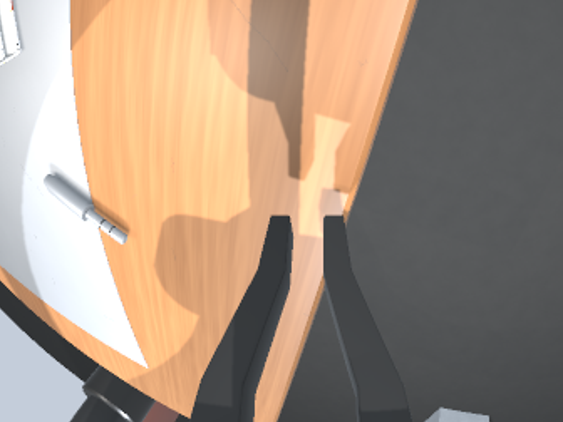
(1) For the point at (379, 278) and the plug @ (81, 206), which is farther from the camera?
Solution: point at (379, 278)
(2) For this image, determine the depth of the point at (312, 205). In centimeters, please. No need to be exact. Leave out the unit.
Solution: 14
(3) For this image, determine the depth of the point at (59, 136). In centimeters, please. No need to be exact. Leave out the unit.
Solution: 19
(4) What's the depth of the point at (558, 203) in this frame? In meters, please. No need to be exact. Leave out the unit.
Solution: 0.90
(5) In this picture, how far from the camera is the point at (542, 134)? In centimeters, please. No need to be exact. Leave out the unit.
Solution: 82
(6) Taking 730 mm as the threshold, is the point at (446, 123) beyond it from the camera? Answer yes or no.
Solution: yes
